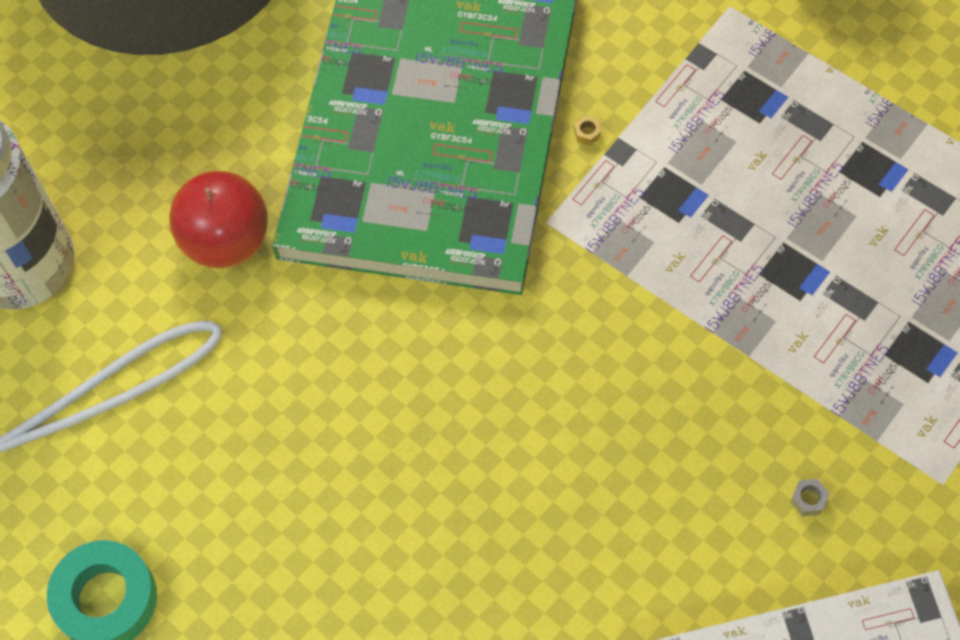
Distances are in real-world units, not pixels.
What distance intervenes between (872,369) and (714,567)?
6.42 inches

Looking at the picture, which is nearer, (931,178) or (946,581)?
(946,581)

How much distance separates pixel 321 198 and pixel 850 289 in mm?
342

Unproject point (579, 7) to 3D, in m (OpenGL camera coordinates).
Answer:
(0.069, 0.216, -1.160)

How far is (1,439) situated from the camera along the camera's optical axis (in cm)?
103.5

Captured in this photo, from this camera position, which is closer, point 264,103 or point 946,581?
point 946,581

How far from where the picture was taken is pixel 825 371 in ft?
3.412

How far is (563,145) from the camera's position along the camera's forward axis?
1115 mm

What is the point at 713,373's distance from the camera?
104.2cm

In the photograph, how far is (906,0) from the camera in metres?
1.153

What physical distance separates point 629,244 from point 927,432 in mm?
220

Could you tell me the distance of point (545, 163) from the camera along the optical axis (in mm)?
1108

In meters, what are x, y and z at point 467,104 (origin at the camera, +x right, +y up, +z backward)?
(-0.008, 0.142, -1.108)

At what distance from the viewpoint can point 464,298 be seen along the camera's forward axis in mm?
1070

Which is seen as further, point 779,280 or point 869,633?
point 779,280

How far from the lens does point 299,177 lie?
1089mm

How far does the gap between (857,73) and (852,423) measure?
0.253 meters
